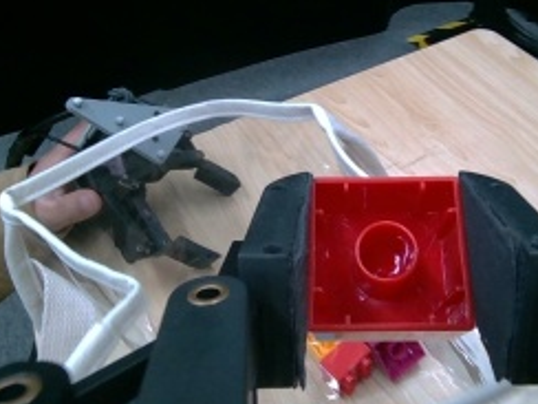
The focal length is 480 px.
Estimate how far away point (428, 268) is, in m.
0.108
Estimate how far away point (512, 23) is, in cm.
171.3
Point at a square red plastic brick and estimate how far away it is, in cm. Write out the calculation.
Location: (386, 248)
Edges: (391, 177), (391, 338)
Apparent size = 338 - 177 = 161 px
Actual size ≈ 3.5 cm
Distance = focal length · actual size / apparent size = 480 · 3.5 / 161 = 10.4 cm
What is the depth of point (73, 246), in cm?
42.8
